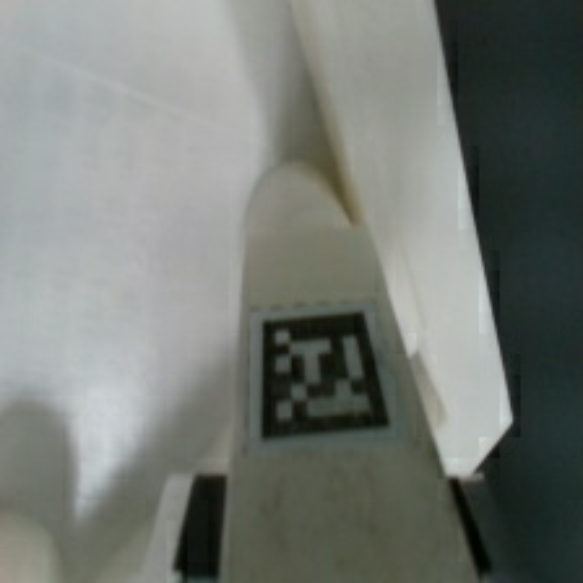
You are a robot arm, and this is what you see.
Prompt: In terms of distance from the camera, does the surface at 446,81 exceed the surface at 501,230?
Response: nope

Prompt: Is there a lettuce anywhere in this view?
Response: No, there is no lettuce in view.

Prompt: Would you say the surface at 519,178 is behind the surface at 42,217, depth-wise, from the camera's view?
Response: yep

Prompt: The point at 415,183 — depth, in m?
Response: 0.112

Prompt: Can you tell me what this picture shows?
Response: A close-up, slightly blurry view of a pale gripper finger with a black-and-white square marker on it, next to a long white piece and a smooth white surface.

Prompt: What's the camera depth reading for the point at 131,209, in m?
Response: 0.124

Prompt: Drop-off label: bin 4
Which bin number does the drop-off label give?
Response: The label gives bin 4.

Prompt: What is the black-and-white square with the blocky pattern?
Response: It looks like a printed fiducial marker, the kind a camera can read.

